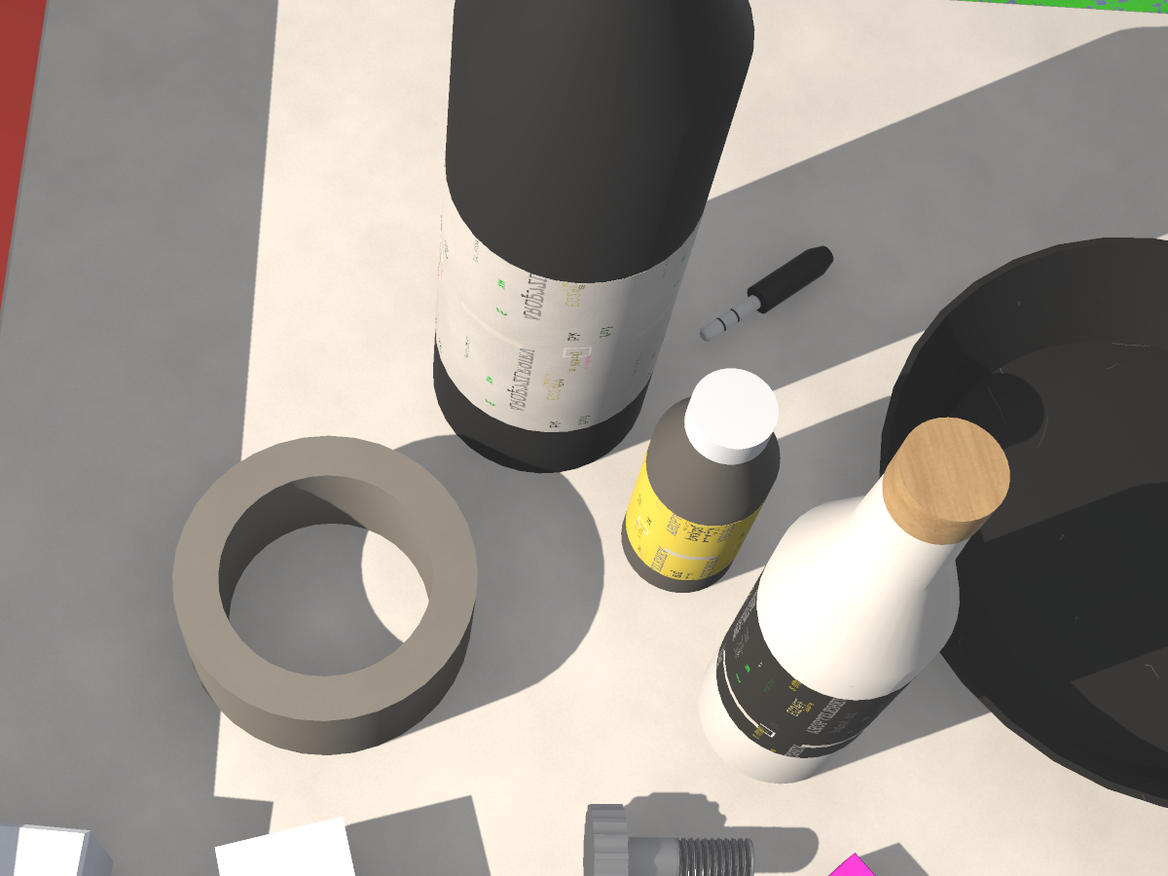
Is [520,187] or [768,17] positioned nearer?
[520,187]

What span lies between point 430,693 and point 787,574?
160 millimetres

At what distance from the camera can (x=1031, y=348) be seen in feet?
2.419

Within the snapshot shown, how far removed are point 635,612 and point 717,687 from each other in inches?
2.45

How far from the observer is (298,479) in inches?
24.92

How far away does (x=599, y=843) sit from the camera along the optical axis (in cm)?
60.0

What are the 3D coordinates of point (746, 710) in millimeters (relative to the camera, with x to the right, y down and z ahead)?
(56, 94, 603)

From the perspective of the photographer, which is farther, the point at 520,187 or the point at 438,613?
the point at 438,613

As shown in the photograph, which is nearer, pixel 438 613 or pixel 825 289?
pixel 438 613

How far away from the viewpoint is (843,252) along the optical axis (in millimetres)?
754

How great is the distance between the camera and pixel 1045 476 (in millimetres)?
715

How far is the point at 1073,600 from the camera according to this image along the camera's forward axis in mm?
694

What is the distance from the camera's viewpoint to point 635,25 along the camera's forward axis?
46.4 cm

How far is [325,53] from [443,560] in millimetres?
266

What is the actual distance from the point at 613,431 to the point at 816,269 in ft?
0.403

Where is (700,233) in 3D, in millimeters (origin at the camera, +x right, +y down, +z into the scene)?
(50, -89, 751)

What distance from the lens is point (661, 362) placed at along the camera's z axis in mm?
723
